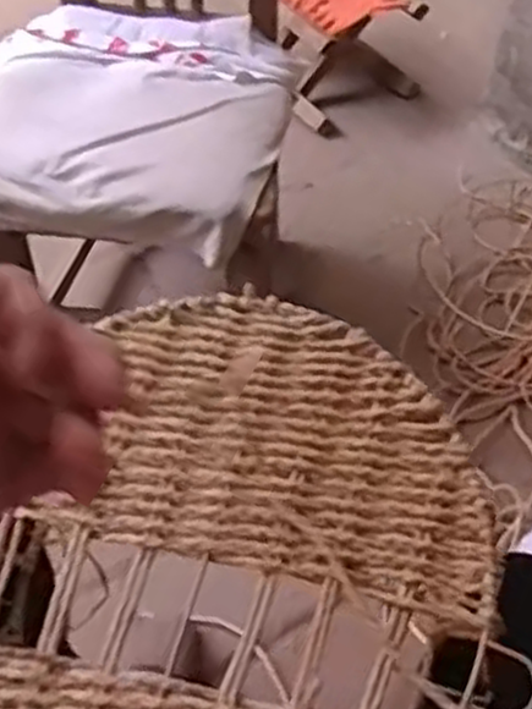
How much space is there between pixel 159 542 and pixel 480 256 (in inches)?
38.29

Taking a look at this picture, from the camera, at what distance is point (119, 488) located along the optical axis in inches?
19.33

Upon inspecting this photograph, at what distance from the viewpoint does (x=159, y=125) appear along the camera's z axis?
3.307 ft

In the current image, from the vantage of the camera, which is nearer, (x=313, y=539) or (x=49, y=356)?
(x=49, y=356)

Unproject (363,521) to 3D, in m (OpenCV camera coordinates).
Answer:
(0.051, 0.083, 0.472)

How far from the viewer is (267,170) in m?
1.002

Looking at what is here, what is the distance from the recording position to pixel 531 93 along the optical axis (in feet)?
4.644

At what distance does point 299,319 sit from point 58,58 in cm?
71.2

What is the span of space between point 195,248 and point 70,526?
1.705 feet

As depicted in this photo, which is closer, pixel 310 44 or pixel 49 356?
pixel 49 356

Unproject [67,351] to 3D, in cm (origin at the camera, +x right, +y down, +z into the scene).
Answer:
(-5.7, -0.2, 28.1)

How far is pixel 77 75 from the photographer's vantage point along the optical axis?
108.1cm

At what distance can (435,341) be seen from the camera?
4.100 ft

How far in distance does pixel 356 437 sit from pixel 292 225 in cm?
101.8

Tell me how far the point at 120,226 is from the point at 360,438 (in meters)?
0.528

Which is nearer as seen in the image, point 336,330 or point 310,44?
point 336,330

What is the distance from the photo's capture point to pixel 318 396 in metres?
0.501

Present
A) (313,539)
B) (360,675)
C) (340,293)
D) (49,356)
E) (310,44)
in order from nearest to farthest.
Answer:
(49,356)
(313,539)
(360,675)
(340,293)
(310,44)

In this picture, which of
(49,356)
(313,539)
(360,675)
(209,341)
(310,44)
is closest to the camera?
(49,356)

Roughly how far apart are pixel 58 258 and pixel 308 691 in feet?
2.856

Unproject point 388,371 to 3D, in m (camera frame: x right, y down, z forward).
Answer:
(0.068, 0.008, 0.504)

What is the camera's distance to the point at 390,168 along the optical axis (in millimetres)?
1561

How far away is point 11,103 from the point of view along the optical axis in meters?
1.052
